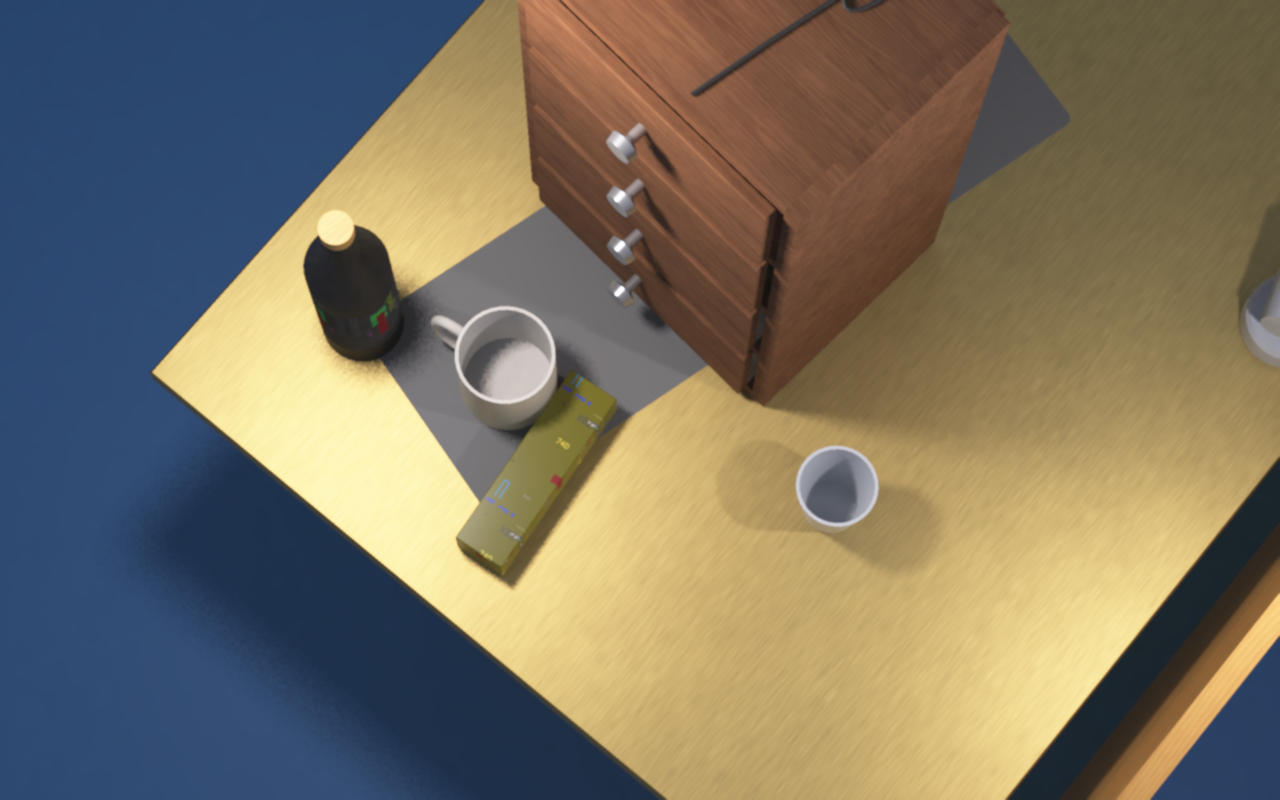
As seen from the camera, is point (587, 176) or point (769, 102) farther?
point (587, 176)

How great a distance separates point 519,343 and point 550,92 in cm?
38.3

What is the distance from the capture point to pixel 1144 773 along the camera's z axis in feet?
8.11

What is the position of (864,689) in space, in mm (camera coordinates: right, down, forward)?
(203, 262, 2846)

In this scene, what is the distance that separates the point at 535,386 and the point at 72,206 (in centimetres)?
89.8

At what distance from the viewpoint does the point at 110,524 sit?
3497mm

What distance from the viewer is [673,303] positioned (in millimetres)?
2820

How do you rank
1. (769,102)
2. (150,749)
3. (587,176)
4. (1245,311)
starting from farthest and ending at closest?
(150,749) > (1245,311) > (587,176) > (769,102)

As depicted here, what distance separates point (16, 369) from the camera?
353.9cm

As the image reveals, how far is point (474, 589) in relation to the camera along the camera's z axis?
9.397ft

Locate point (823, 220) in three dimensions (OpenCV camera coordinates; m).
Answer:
(0.141, -0.137, 2.412)

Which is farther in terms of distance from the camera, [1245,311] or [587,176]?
[1245,311]

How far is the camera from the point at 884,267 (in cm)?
282.9

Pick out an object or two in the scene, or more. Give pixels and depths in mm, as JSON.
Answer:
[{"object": "box", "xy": [536, 472], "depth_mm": 2849}, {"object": "cup", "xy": [836, 488], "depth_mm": 2885}]

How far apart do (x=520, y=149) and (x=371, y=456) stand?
325 mm

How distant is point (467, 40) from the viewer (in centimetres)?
299.0

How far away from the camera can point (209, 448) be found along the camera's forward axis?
138.54 inches

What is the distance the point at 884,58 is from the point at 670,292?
47.7cm
